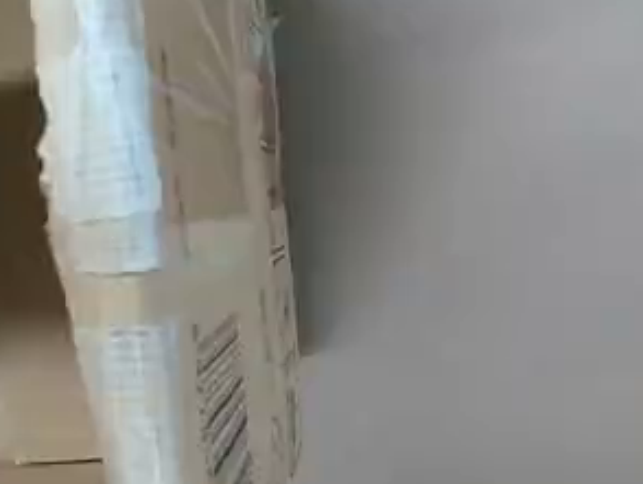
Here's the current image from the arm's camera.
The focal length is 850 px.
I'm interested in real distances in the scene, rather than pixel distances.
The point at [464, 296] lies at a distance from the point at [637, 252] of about 7.2 centimetres.
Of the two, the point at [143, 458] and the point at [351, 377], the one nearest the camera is the point at [143, 458].
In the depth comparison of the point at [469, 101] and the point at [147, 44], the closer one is the point at [147, 44].
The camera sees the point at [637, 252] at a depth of 35.8 centimetres.
